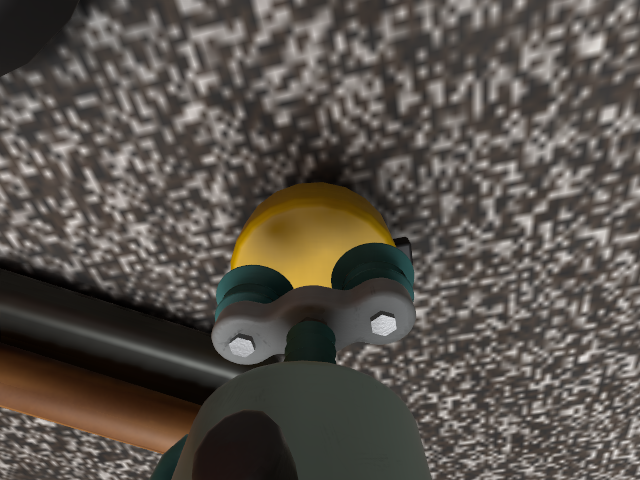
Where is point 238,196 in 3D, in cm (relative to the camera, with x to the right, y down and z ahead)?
(-5.0, -2.6, 19.9)

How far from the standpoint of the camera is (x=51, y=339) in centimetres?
21.1

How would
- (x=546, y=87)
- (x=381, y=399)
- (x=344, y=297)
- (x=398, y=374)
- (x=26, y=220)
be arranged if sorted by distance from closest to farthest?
1. (x=381, y=399)
2. (x=344, y=297)
3. (x=546, y=87)
4. (x=26, y=220)
5. (x=398, y=374)

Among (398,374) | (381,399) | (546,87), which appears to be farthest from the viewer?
(398,374)

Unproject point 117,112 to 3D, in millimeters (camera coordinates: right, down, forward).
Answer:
(-110, -69, 178)

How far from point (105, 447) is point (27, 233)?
0.22m

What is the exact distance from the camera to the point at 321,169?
0.19 metres

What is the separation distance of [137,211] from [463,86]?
0.20 m

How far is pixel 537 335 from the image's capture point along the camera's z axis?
0.24m

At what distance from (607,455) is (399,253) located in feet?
1.19

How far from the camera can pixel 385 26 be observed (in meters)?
0.16

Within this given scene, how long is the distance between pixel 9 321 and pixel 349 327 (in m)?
0.23

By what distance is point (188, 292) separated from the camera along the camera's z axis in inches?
9.06

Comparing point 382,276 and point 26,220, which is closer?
point 382,276

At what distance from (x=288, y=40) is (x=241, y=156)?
64mm

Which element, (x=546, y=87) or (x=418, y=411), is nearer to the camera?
(x=546, y=87)

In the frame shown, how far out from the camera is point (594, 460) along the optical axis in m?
0.31

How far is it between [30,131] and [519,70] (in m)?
0.27

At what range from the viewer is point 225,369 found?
0.734ft

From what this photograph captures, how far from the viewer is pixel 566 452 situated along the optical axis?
0.31 meters

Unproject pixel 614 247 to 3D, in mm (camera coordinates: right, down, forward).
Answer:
(191, 5, 212)

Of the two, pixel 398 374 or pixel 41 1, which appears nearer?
pixel 41 1

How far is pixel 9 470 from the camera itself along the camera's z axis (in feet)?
1.07
